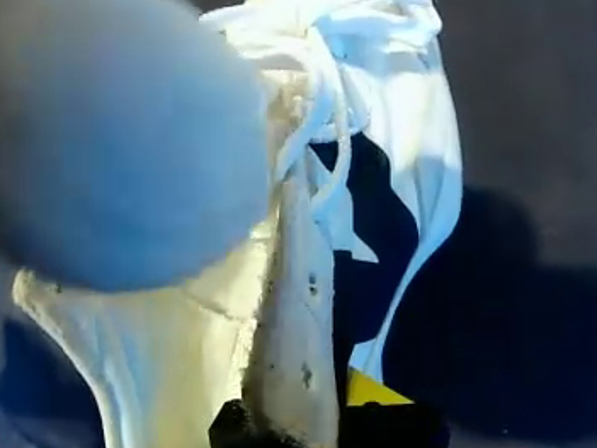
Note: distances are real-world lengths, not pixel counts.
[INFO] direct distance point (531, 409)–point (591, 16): 25 cm.
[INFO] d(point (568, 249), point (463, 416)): 11 cm.
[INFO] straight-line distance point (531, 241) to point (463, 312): 5 cm.
